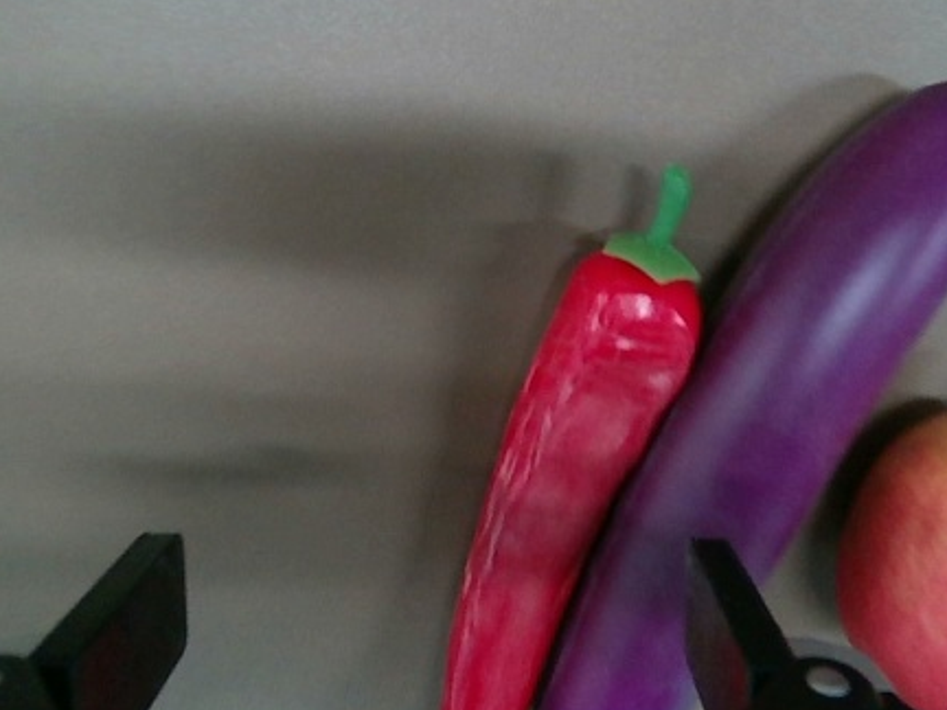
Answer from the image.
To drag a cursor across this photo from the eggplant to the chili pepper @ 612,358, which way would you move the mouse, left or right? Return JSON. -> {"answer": "left"}
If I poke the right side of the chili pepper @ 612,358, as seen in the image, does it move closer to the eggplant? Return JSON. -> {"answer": "no"}
